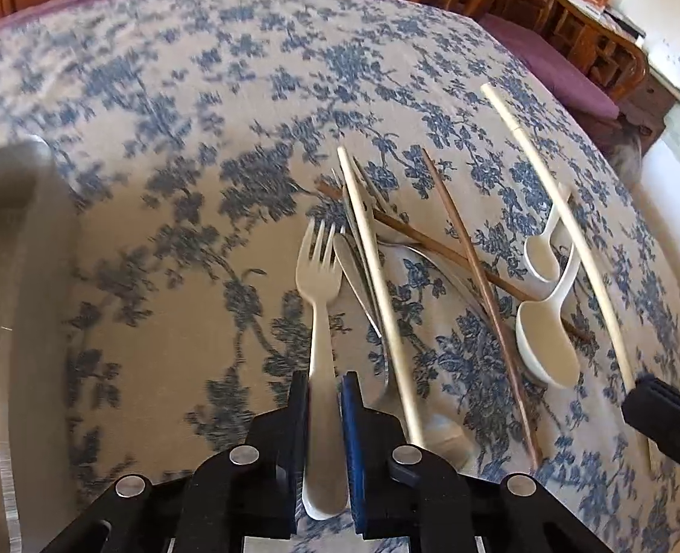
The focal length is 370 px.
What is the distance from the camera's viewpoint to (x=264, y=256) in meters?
0.193

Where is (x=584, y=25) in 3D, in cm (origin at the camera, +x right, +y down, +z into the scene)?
(89.1, -91.5, 88.6)

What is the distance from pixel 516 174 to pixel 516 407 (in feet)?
0.656

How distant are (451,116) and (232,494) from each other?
334 mm

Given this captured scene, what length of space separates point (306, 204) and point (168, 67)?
0.208 metres

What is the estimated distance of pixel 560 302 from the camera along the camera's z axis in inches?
8.08

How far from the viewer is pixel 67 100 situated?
231 mm

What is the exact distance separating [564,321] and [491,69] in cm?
36.5

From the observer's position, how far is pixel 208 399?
150mm

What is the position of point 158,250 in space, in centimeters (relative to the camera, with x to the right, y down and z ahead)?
(-9.6, -1.4, 18.1)

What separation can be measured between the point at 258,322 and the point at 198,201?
0.084m

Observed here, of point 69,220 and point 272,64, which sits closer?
point 69,220

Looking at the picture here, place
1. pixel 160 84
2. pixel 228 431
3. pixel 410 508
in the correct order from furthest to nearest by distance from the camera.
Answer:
pixel 160 84 → pixel 228 431 → pixel 410 508

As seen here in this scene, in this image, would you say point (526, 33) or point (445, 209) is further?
point (526, 33)

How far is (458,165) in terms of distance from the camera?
0.271 meters

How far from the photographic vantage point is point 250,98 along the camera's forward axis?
262 millimetres

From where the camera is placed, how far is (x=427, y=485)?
0.070 m

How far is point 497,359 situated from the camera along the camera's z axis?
191mm

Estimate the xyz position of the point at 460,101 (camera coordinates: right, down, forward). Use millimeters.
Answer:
(123, -176, 331)

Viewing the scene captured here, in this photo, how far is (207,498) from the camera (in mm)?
64

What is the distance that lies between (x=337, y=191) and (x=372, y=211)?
0.031 m

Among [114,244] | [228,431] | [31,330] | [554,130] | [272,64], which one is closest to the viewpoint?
[31,330]

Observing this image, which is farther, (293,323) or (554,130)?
(554,130)
